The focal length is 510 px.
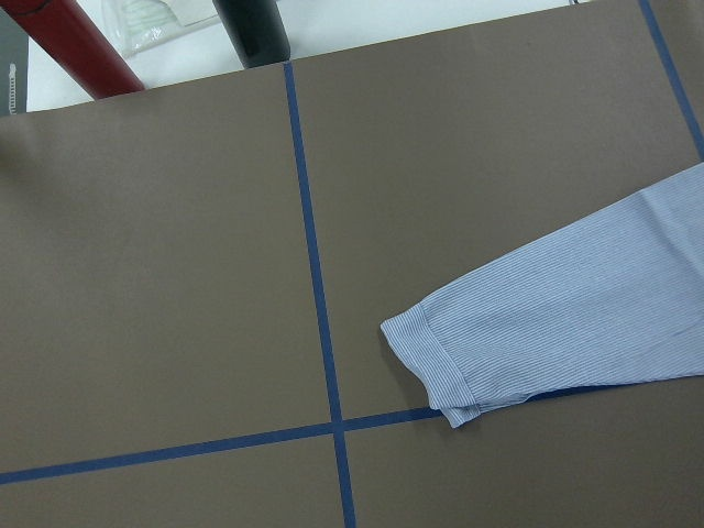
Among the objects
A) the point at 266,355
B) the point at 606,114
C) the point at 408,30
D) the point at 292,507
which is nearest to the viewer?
the point at 292,507

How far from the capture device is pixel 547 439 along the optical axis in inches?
17.78

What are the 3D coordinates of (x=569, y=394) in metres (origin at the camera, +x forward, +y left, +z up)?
(0.461, -0.195, -0.115)

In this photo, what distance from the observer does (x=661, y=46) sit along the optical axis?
544 mm

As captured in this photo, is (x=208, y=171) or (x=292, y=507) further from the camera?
(x=208, y=171)

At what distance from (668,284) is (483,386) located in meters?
0.201

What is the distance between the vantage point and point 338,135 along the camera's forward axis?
551 millimetres

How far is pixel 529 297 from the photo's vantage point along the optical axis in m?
0.484

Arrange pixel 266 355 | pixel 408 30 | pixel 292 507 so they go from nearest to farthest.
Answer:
1. pixel 292 507
2. pixel 266 355
3. pixel 408 30

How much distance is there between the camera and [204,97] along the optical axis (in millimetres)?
580

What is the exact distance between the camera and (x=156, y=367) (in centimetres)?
50.0

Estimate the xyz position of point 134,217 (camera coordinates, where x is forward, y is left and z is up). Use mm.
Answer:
(547, 233, 53)

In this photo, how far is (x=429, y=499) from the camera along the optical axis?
1.466 ft

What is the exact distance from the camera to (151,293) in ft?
1.712

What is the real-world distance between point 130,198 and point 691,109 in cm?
59.5

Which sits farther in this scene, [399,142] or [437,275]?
[399,142]

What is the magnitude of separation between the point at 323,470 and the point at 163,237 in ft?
0.938

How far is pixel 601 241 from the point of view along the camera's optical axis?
49.4 centimetres

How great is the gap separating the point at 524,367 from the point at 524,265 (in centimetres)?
9.8

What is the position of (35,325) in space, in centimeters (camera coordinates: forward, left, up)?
(52.3, 32.5, -6.0)

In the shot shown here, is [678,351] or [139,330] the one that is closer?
[678,351]

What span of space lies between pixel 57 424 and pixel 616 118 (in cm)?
63.7

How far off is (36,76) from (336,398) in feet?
2.118
